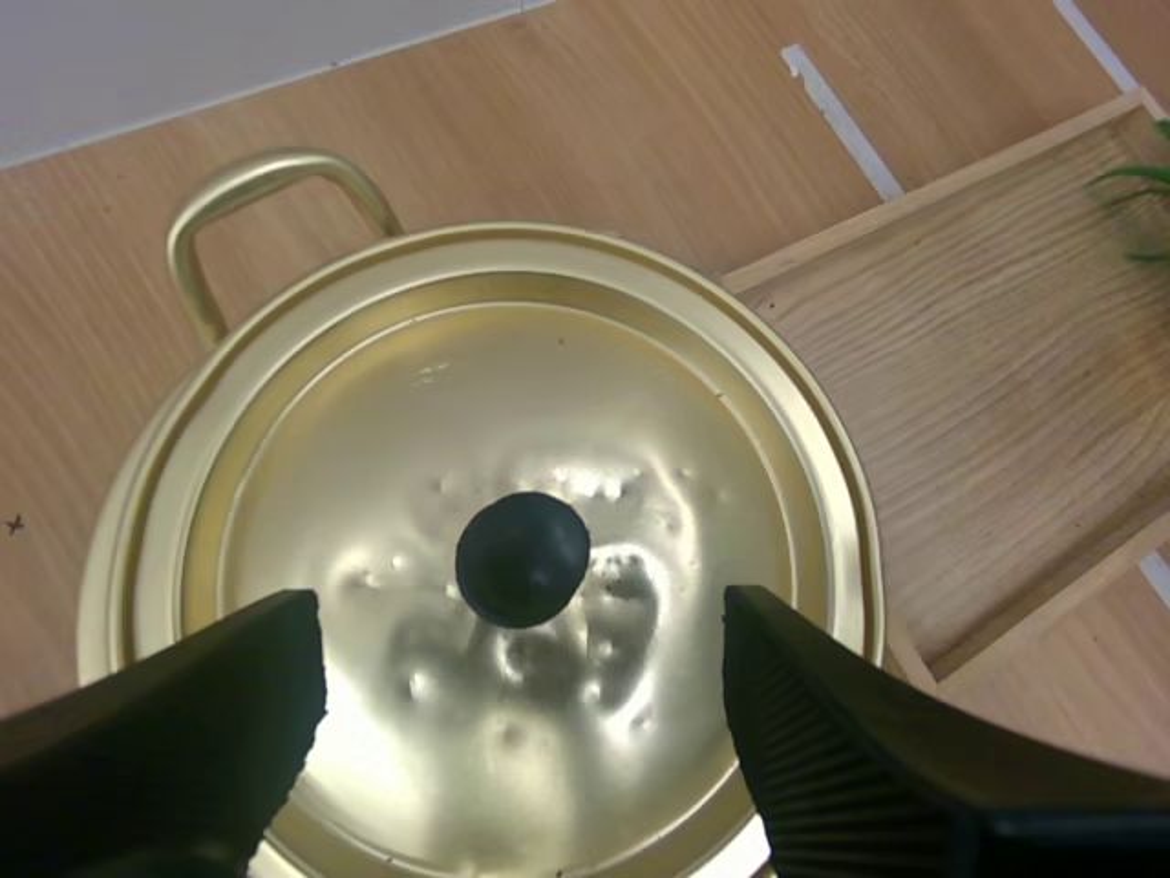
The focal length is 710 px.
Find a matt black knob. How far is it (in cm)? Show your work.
Position in the image: (523, 556)
Endpoints: (456, 560), (589, 560)
Apparent span = 589 − 456 = 133 px
Physical span ≈ 2.7 cm
Distance = focal length × physical span ÷ apparent span = 710 × 2.7 ÷ 133 = 14.4 cm
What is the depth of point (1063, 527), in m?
0.269
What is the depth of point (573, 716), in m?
0.153
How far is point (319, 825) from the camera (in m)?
0.143
